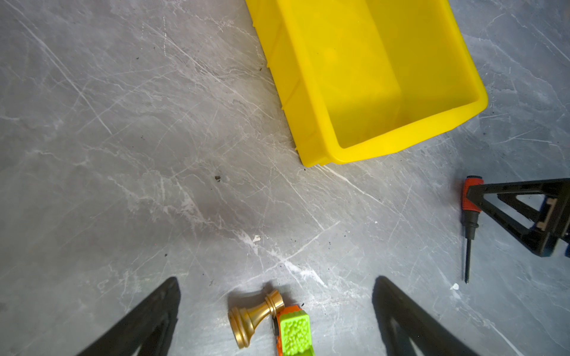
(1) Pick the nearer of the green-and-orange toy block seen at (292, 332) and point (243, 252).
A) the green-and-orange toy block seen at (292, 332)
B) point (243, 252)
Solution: A
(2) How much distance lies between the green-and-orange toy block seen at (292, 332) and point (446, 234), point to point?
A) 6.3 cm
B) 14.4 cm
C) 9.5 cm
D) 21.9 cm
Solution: D
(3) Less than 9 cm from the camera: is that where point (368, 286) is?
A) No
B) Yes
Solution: A
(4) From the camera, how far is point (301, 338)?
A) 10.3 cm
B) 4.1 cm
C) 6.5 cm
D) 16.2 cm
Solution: D
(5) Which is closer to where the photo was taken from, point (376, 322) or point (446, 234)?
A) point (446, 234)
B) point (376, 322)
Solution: B
